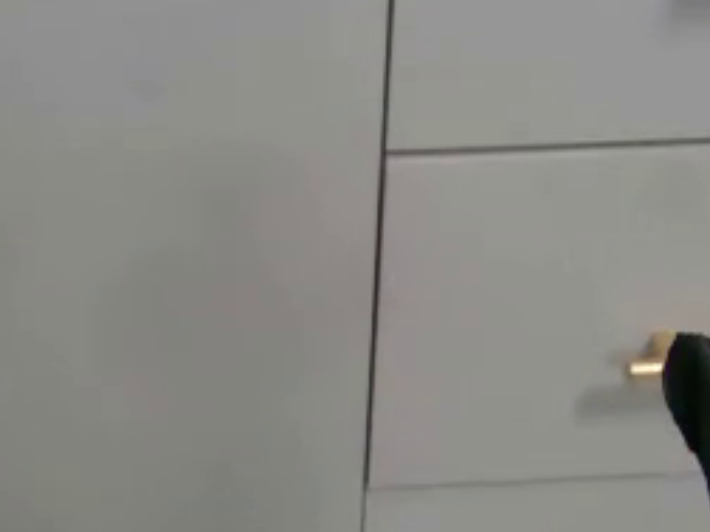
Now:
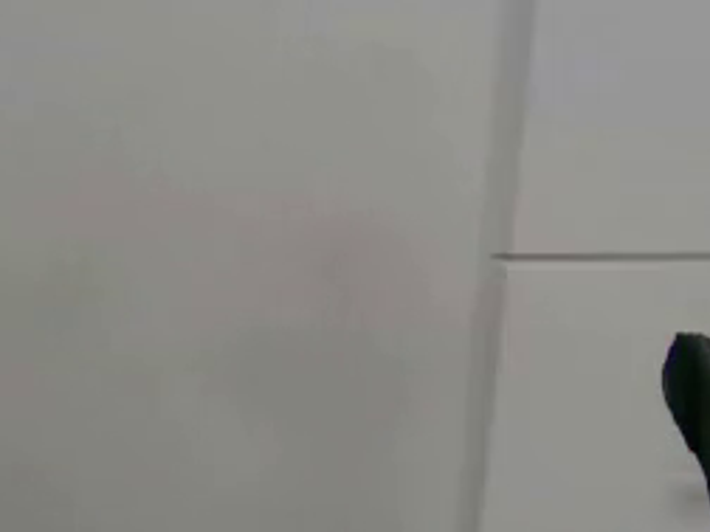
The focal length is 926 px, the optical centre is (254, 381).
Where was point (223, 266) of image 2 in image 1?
[81, 174]
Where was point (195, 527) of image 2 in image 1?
[76, 469]
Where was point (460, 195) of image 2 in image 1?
[341, 83]
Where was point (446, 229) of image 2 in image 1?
[328, 122]
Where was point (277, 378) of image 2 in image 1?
[152, 300]
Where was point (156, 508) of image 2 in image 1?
[30, 450]
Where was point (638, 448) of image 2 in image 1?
[539, 356]
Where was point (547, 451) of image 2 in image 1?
[446, 365]
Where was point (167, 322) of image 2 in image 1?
[22, 242]
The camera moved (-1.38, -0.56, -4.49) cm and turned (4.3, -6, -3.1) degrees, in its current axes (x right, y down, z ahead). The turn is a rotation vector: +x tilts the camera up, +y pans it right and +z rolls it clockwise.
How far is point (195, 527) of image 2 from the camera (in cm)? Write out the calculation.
Same point in image 1: (76, 469)
Lens distortion: small
With the camera's turn undone = (76, 469) rotated by (-4.3, 6, 3.1) degrees = (167, 531)
Disparity in x = 167 - 195 = -28 px
Pixels from centre = 167 - 254 = -87 px
Depth = (focal length × move right - pixels from centre × move ahead) / disparity = (926 × (-1.38) - (-87) × (-4.49)) / (-28) = (-1277.88 - 390.63) / (-28) = -1668.51 / (-28) = 59.6 cm
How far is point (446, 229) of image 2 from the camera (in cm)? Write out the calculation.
Same point in image 1: (328, 122)
Lens distortion: small
With the camera's turn undone = (328, 122) rotated by (-4.3, 6, 3.1) degrees = (437, 199)
Disparity in y = 199 - 229 = -30 px
Pixels from centre = 199 - 381 = -182 px
Depth = (focal length × move down - pixels from centre × move ahead) / disparity = (926 × (-0.56) - (-182) × (-4.49)) / (-30) = (-518.56 - 817.18) / (-30) = -1335.74 / (-30) = 44.5 cm
